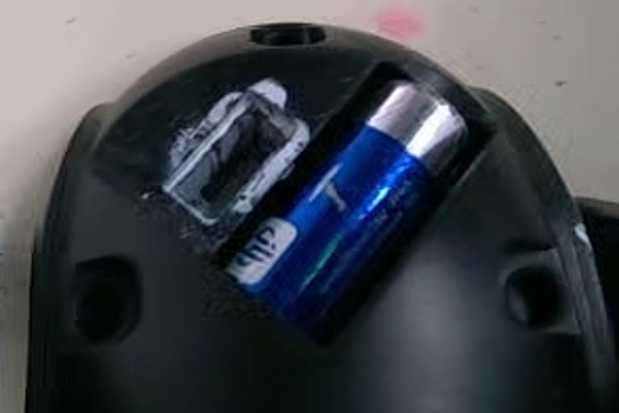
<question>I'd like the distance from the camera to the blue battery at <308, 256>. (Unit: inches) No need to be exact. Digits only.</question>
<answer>3</answer>
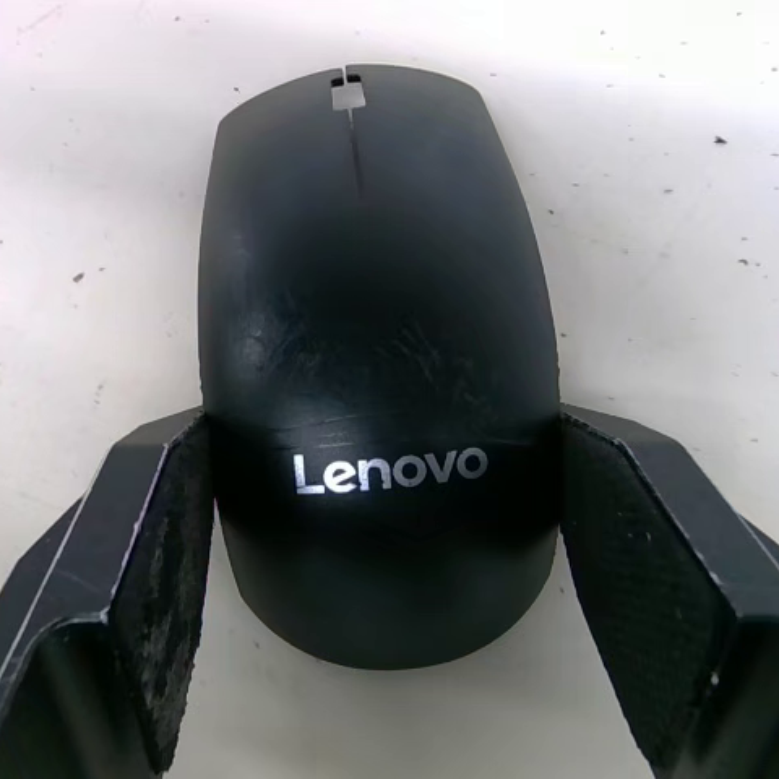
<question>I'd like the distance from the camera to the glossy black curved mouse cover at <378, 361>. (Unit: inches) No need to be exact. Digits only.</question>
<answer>3</answer>
